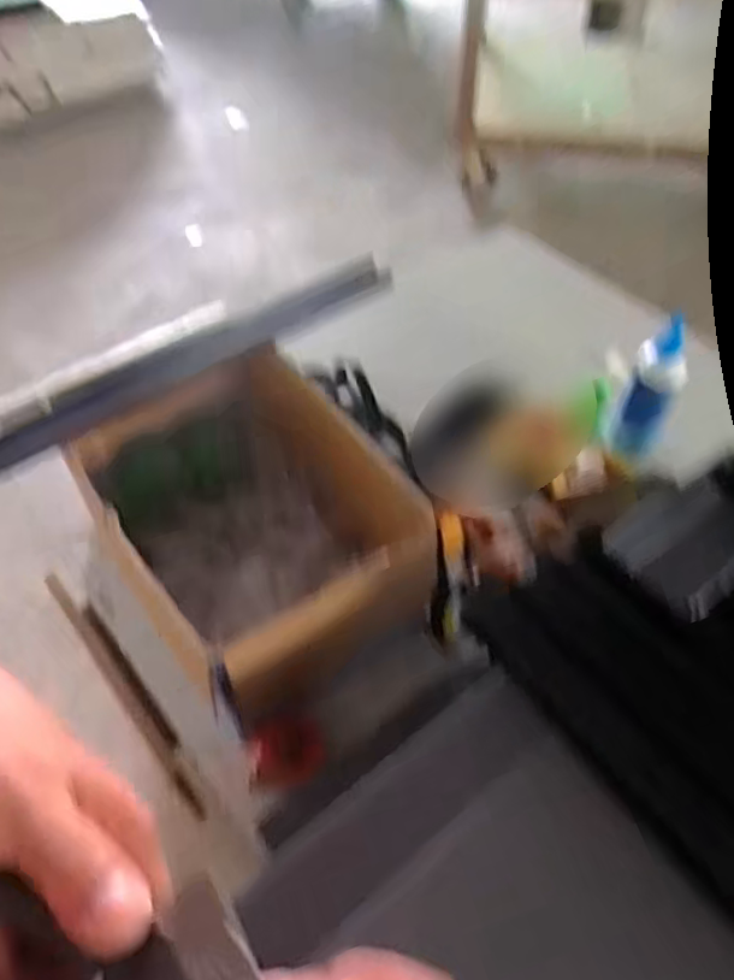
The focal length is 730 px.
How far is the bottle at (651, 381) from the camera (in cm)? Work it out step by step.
Edge pixels: (680, 316), (625, 465)
Physical size ≈ 19.1 cm
Size in the image = sqrt((680 - 625)^2 + (465 - 316)^2) = 159 px
Depth = focal length * physical size / size in the image = 730 * 19.1 / 159 = 87.7 cm
